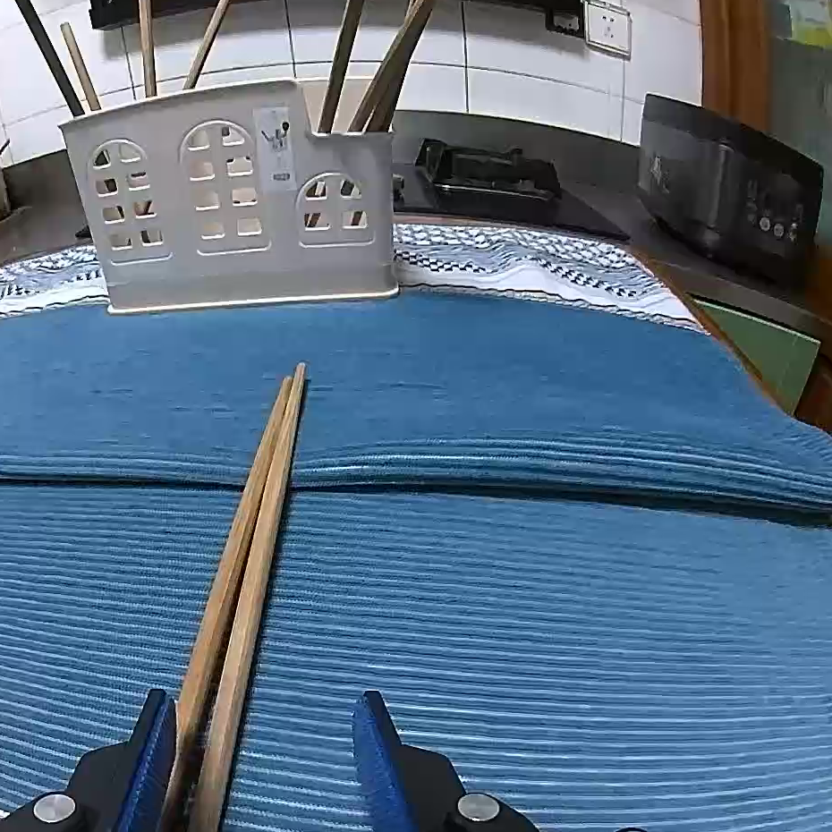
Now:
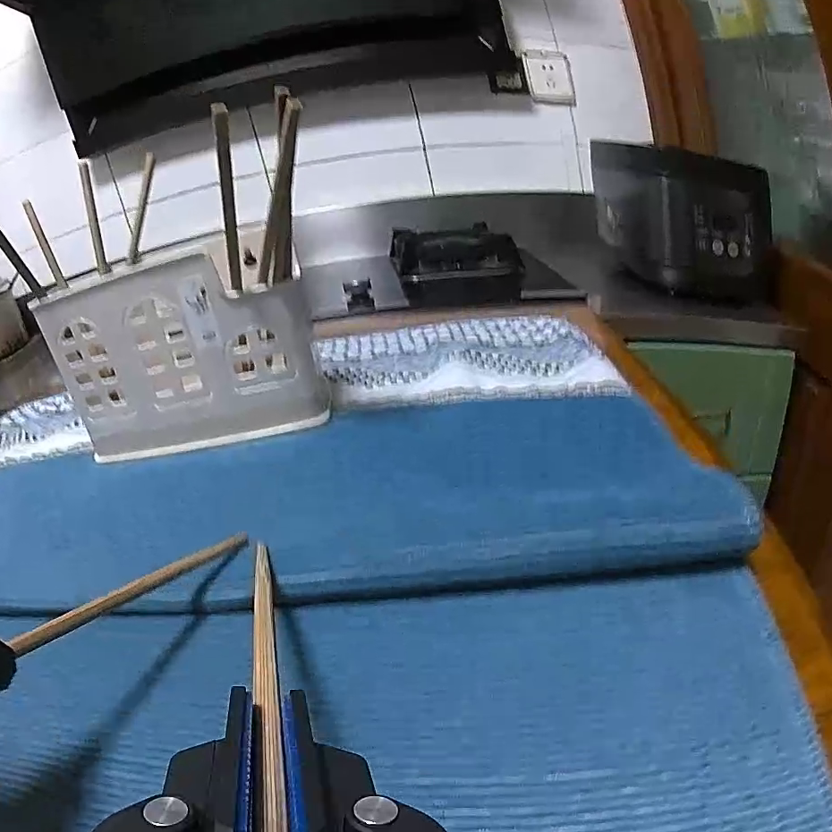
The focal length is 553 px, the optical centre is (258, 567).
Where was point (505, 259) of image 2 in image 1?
[541, 187]
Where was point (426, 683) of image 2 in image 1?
[576, 598]
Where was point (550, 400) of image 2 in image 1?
[633, 320]
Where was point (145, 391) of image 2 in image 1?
[189, 232]
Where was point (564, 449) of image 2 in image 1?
[661, 371]
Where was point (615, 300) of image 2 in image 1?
[650, 248]
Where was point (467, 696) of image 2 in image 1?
[621, 618]
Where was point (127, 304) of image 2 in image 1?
[187, 128]
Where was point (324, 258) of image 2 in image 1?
hidden
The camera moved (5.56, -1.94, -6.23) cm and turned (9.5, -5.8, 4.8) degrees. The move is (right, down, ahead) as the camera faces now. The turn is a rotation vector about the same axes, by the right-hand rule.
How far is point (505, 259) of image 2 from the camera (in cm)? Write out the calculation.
In image 1: (541, 187)
Lens distortion: too large to triangulate
Depth by eye ≈ 70.1 cm
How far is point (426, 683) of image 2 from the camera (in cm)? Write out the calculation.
In image 1: (576, 598)
Lens distortion: too large to triangulate
Depth by eye ≈ 20.8 cm
